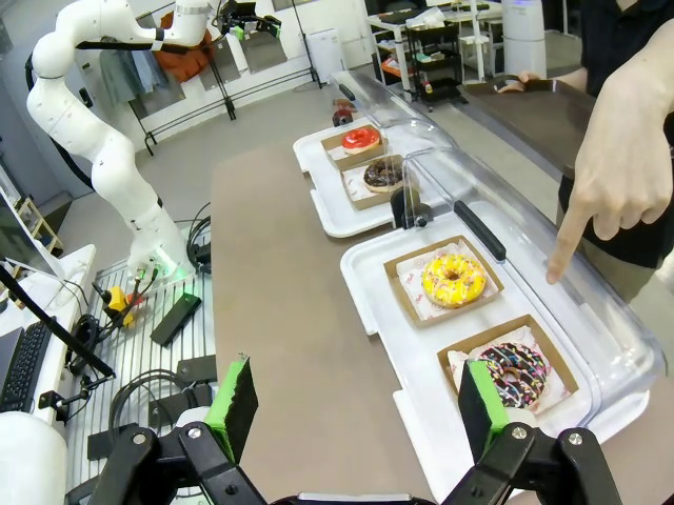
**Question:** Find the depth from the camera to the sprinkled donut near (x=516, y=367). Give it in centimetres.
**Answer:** Maybe 42.2 centimetres.

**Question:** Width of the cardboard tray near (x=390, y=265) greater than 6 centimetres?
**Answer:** yes

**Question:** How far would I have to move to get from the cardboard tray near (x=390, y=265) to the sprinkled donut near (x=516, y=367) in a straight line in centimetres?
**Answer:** Around 25.7 centimetres.

